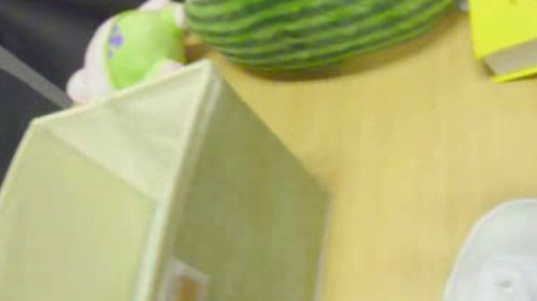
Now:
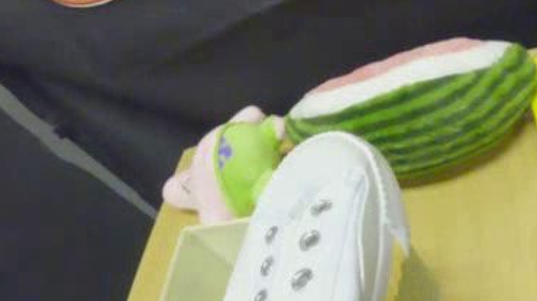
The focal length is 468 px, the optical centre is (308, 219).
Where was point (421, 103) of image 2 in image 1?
out of view
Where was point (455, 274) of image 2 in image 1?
[352, 188]
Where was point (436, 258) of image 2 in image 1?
[327, 164]
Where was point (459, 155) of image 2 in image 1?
[368, 42]
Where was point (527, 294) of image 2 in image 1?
[434, 216]
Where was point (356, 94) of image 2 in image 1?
out of view
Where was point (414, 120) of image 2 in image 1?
out of view
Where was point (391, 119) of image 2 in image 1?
out of view
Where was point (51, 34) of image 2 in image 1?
out of view
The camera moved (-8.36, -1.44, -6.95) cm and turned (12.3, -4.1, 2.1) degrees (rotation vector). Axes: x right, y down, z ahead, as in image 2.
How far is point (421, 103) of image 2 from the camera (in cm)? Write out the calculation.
Match in image 1: out of view, so can't triangulate
Estimated depth ~ 43.1 cm
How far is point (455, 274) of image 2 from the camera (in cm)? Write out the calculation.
Match in image 1: (352, 188)
Lens distortion: too large to triangulate
Estimated depth ~ 44.4 cm
